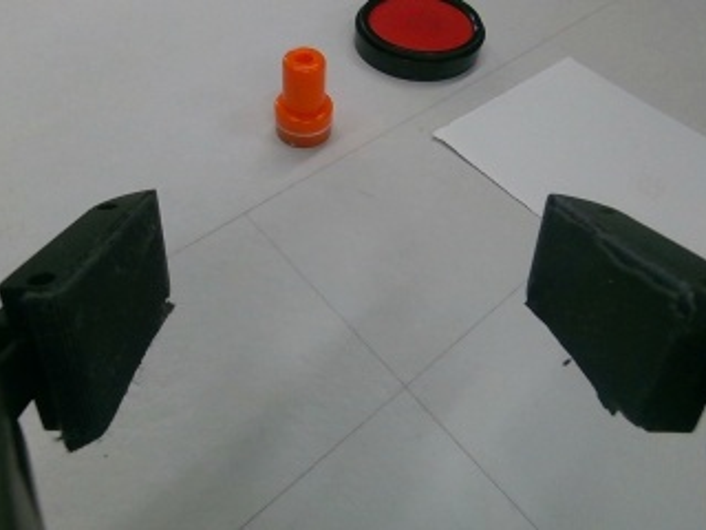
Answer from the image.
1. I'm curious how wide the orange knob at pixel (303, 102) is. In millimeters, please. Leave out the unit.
23
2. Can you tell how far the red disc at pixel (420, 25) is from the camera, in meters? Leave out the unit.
0.252
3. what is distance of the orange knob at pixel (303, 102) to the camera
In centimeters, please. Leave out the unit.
20.1
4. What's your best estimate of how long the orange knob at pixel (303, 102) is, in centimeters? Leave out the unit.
4.0
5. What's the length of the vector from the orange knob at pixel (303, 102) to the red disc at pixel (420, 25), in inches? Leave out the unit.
3.9
